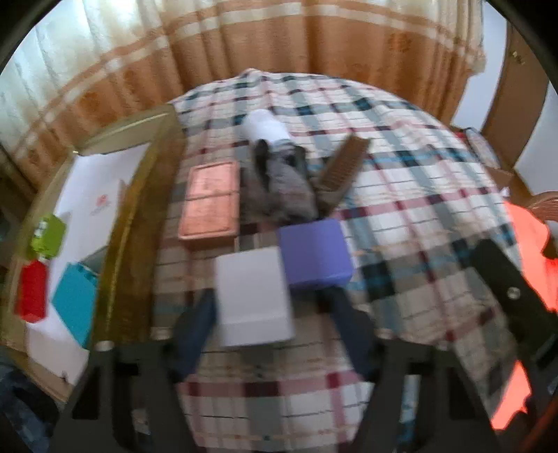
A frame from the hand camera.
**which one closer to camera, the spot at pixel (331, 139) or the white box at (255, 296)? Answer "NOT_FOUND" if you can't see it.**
The white box at (255, 296) sits closer.

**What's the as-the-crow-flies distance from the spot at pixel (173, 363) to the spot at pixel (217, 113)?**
It's about 27.8 centimetres.

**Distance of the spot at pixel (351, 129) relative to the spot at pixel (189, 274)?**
Close to 21.4 centimetres.

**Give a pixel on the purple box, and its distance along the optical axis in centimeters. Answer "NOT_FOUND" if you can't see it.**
(314, 254), 11.0 centimetres

